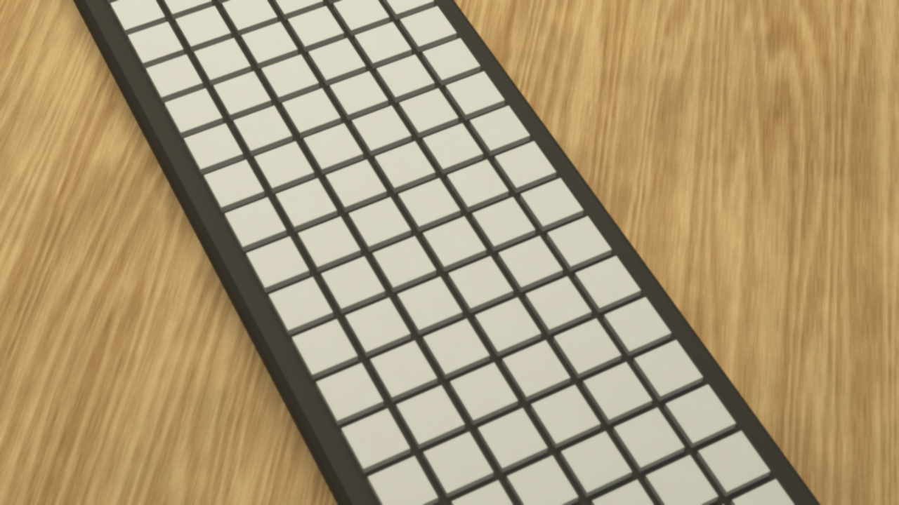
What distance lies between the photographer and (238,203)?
0.540m

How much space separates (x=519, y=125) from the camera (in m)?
0.561

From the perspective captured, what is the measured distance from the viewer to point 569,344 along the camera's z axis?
1.658 ft

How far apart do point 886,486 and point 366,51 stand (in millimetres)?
242

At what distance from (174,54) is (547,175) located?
14.8 centimetres

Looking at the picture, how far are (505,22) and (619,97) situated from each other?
0.190 ft

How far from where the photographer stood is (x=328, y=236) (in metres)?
0.530

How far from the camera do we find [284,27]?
0.593 meters

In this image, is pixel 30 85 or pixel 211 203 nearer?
pixel 211 203

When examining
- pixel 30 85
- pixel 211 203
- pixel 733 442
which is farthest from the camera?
pixel 30 85

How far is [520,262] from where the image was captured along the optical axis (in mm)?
525

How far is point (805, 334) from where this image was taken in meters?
0.529

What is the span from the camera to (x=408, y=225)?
53.7cm

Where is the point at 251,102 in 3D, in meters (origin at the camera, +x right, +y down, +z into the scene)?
(-0.072, -0.055, 0.566)

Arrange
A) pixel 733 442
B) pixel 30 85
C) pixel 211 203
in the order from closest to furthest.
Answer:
pixel 733 442, pixel 211 203, pixel 30 85

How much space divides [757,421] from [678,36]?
18.3cm

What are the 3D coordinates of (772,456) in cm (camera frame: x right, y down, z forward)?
(10.0, 6.4, 48.5)

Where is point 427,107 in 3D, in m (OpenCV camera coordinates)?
(-0.008, -0.053, 0.566)

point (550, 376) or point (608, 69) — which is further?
point (608, 69)

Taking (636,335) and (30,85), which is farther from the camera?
(30,85)

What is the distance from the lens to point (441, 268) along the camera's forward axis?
0.526 m

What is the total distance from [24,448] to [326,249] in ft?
0.386

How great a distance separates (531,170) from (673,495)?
0.438ft
